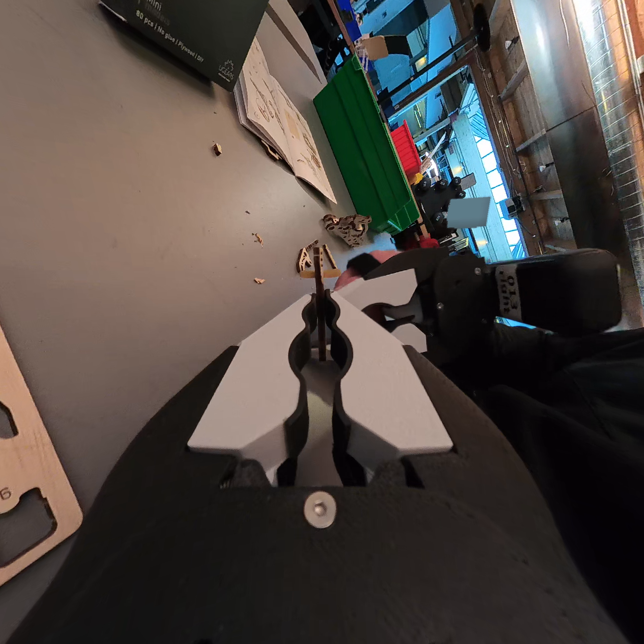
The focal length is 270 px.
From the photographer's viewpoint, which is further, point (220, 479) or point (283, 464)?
point (283, 464)

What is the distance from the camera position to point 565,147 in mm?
3326

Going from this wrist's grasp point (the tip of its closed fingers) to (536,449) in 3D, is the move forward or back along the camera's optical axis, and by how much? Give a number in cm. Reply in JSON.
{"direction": "forward", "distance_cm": 5.1}

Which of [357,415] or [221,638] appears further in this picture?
[357,415]

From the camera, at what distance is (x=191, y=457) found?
2.43 inches

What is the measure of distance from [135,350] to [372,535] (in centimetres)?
10.7

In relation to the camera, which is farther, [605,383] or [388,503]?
[605,383]

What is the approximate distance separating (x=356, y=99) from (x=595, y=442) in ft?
1.943

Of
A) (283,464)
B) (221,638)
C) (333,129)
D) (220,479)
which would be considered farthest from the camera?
(333,129)

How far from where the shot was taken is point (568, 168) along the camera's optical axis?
3.377m

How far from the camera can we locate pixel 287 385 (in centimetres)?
8.0

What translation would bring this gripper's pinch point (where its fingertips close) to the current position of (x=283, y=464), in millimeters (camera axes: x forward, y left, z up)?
(3, 22, -97)

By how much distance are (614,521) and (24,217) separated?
12.31 inches

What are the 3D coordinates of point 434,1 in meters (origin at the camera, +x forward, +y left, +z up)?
(4.990, -2.072, 5.919)

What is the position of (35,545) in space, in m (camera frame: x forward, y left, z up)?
(0.070, 0.074, -0.058)

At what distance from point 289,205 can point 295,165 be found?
8.3 cm

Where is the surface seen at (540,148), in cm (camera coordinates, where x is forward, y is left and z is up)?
(494.9, -400.9, 317.3)

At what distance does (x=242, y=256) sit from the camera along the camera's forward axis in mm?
187

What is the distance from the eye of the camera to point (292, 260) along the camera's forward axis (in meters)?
0.247

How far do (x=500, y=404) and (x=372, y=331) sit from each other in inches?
8.80

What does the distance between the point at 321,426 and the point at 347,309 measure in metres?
0.121

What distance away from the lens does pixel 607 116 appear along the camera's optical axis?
2.744 metres

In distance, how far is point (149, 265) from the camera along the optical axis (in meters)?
0.125

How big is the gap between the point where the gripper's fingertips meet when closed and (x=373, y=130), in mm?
483

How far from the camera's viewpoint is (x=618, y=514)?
155 mm

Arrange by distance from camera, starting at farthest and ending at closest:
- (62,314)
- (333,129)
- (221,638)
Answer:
(333,129) → (62,314) → (221,638)

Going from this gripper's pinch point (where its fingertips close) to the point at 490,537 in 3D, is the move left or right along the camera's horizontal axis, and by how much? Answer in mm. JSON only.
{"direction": "right", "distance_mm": 28}
